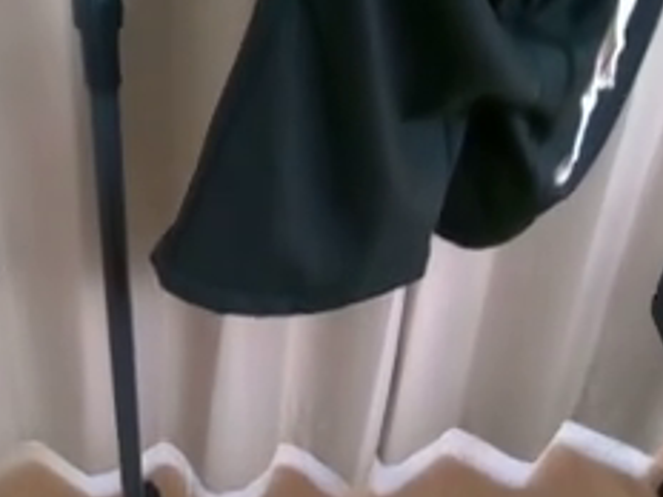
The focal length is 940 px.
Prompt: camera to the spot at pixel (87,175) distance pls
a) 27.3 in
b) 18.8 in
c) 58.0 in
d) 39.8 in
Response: d) 39.8 in

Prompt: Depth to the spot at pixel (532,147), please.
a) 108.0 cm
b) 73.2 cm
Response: b) 73.2 cm

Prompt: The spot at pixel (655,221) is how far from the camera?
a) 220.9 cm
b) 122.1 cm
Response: b) 122.1 cm

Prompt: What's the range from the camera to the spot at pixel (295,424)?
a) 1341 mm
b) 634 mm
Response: a) 1341 mm

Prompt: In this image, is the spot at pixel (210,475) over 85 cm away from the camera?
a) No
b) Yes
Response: b) Yes

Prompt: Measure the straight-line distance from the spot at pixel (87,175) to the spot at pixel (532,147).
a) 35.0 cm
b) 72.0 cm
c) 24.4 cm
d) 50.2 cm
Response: d) 50.2 cm

